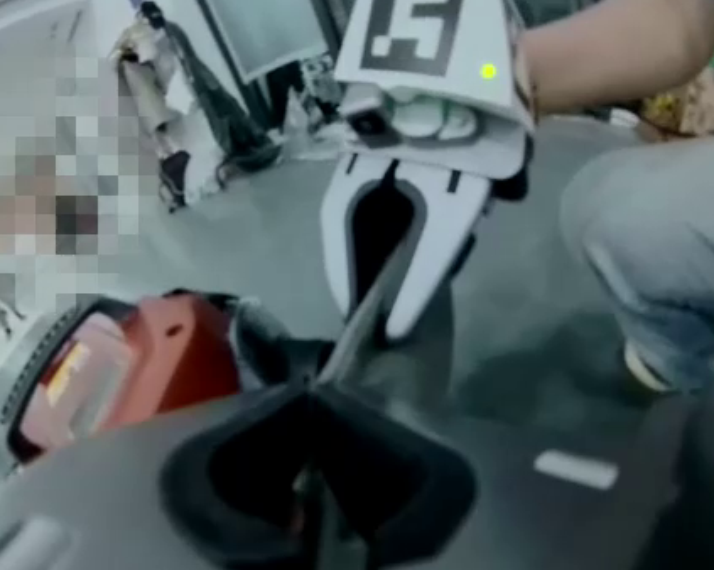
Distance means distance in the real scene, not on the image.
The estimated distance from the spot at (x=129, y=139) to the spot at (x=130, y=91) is eighty-one centimetres.
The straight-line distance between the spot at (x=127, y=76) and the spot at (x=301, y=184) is one hundred seventy-one centimetres.
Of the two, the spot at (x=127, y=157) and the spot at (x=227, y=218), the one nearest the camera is the spot at (x=227, y=218).
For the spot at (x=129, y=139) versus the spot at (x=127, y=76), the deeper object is the spot at (x=129, y=139).
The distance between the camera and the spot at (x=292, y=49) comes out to one hundred forty-two centimetres.
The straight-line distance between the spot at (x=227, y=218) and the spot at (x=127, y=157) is two hundred centimetres.
